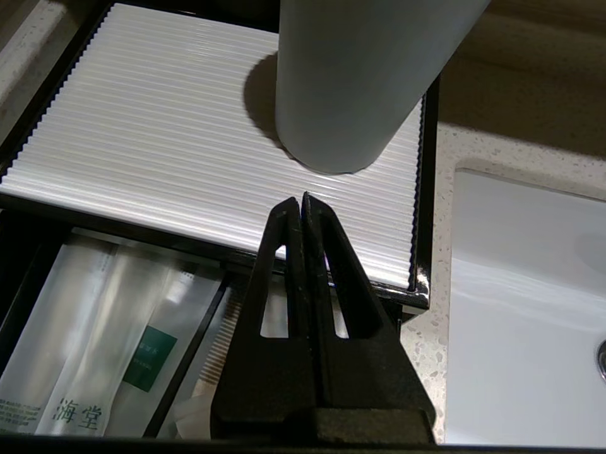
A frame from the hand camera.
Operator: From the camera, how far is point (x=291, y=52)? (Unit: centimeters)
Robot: Close to 16.7 cm.
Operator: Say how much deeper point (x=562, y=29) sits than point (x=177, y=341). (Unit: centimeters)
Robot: 11.7 cm behind.
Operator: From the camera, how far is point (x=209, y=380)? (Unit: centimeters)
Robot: The depth is 20.1 cm.
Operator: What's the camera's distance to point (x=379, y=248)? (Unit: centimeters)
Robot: Somewhere near 20.2 cm.
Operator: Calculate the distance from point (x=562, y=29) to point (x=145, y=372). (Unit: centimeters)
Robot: About 36.7 cm, straight-line.
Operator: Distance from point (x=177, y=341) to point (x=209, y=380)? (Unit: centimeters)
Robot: Looks like 2.6 cm.
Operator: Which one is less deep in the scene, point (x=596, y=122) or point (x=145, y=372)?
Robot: Point (x=145, y=372) is in front.
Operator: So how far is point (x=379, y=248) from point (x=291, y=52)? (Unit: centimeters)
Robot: It's about 9.7 cm.
